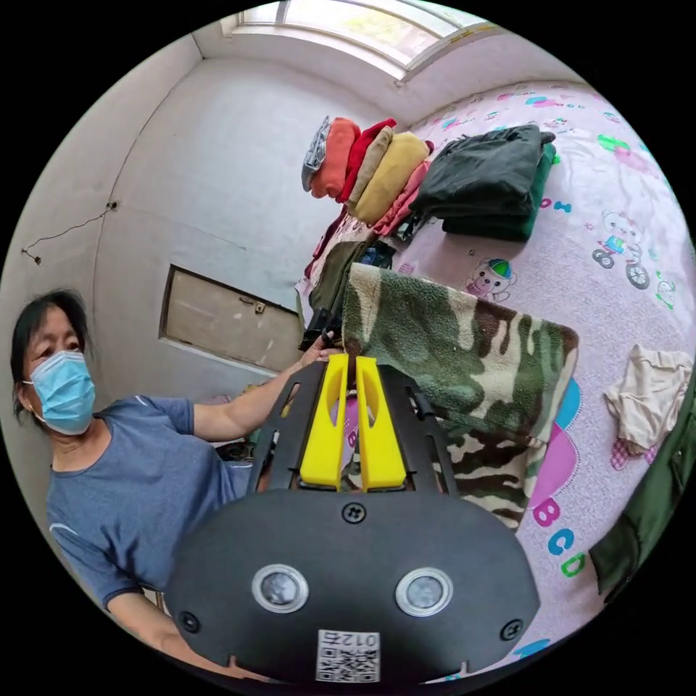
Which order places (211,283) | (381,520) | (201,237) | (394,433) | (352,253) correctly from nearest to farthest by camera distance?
(381,520) < (394,433) < (352,253) < (201,237) < (211,283)

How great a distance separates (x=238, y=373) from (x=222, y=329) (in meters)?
0.693

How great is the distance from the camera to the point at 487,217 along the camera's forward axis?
367 millimetres

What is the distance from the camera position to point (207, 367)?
2423 millimetres

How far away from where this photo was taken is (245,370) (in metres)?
2.658

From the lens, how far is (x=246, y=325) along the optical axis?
2391mm

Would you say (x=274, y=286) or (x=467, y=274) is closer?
(x=467, y=274)

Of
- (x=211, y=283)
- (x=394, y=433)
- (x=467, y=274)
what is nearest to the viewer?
(x=394, y=433)

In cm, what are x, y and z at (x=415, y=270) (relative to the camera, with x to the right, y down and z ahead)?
(22.8, -29.0, 65.9)

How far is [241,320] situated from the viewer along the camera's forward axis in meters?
2.331

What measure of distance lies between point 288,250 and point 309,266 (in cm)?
32.3

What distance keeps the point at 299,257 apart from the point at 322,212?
562mm

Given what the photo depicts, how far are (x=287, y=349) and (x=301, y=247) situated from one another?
54.44 inches

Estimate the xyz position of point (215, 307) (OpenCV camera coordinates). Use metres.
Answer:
(-1.646, -0.566, 2.119)

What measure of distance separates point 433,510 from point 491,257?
587 millimetres

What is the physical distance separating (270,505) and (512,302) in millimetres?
506

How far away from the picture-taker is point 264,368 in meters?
2.852

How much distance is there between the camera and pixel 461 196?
338mm

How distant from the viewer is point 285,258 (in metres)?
2.063

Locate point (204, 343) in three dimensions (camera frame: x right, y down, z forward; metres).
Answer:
(-1.964, -0.138, 2.304)

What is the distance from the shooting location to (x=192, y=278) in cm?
181.8

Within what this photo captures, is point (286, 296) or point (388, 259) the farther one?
point (286, 296)
